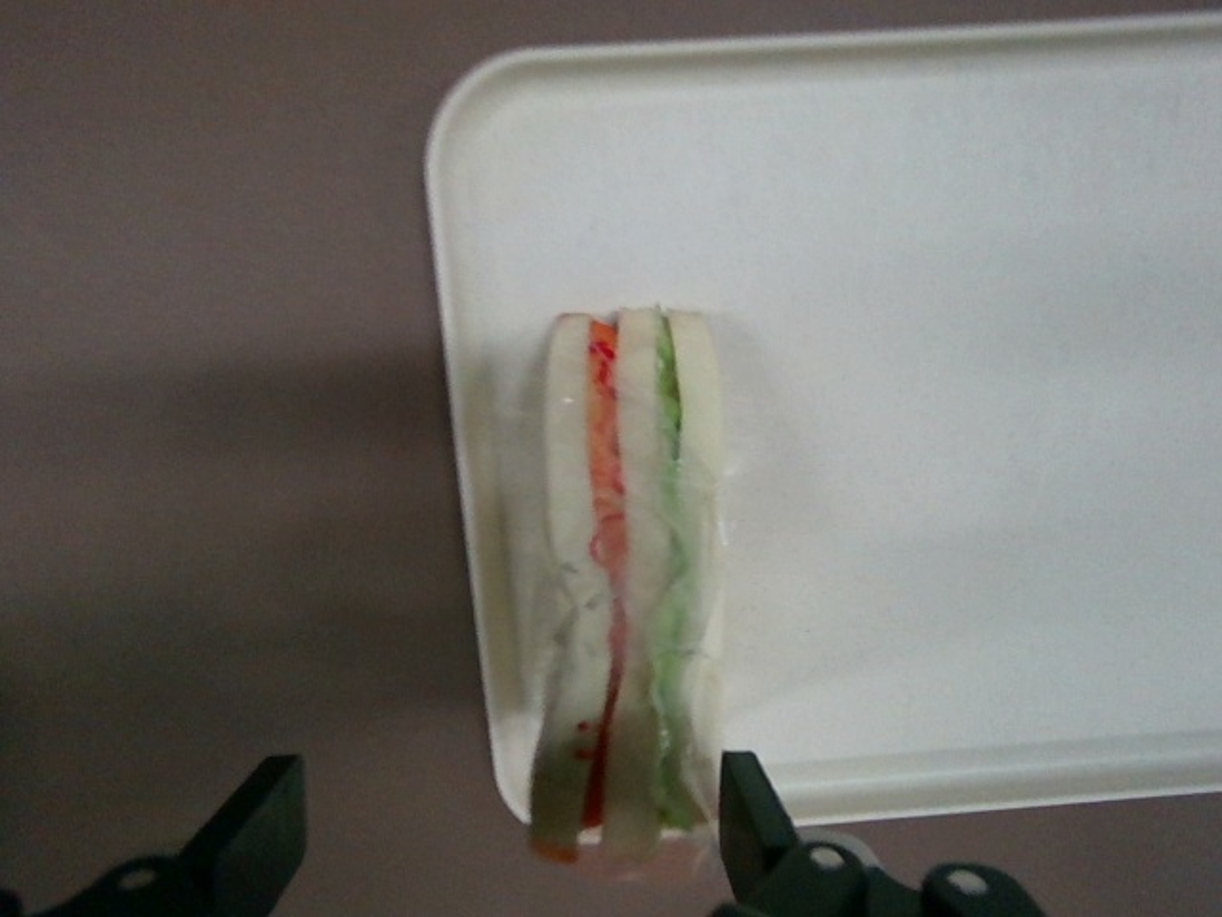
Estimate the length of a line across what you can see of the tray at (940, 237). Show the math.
Real size: about 27.1 cm
Edges: (821, 37), (861, 819)
Apparent size = sqrt((861 - 821)^2 + (819 - 37)^2) = 783 px
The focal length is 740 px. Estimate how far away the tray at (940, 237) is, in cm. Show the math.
Distance from the camera = focal length * real size / apparent size = 740 * 27.1 / 783 = 25.6 cm
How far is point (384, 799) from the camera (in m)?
0.274
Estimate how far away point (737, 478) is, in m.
0.249
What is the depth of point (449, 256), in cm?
22.8
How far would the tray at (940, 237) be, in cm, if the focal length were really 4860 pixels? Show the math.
Distance from the camera = focal length * real size / apparent size = 4860 * 27.1 / 783 = 168.2 cm
